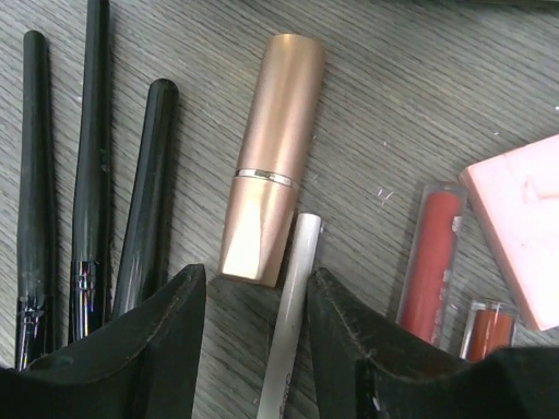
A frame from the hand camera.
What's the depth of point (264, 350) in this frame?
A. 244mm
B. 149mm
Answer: B
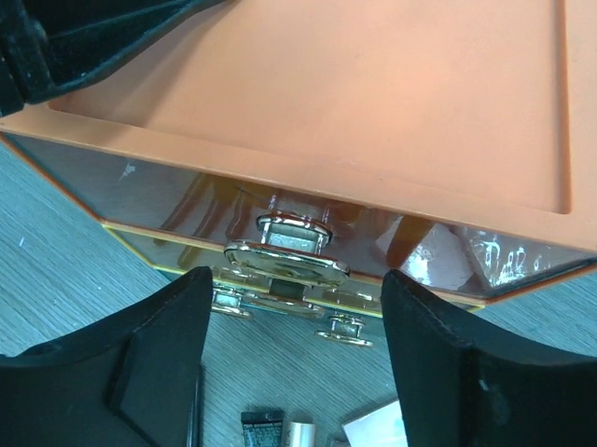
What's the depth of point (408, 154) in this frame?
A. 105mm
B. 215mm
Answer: A
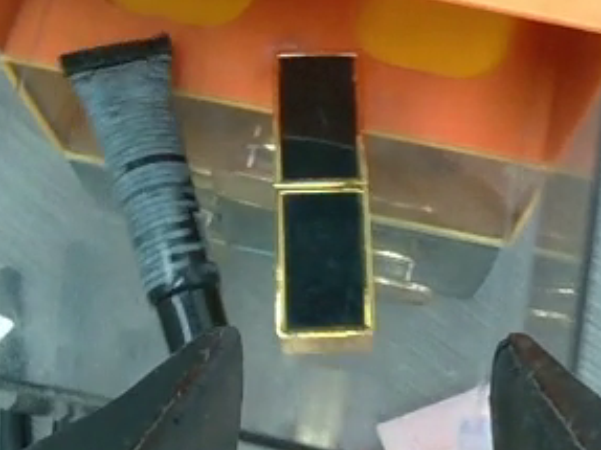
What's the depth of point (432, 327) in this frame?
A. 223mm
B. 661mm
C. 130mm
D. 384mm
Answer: D
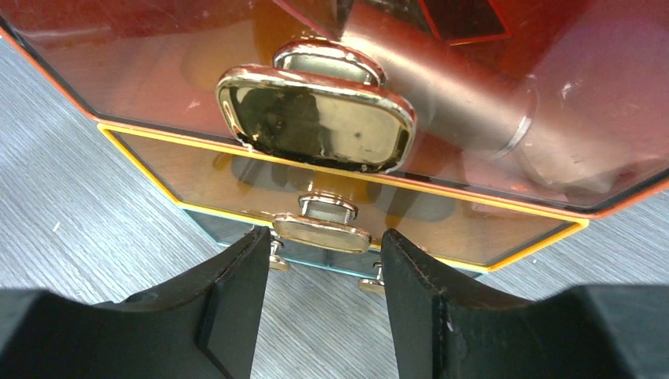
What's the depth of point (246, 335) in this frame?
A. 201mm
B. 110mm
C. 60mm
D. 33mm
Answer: B
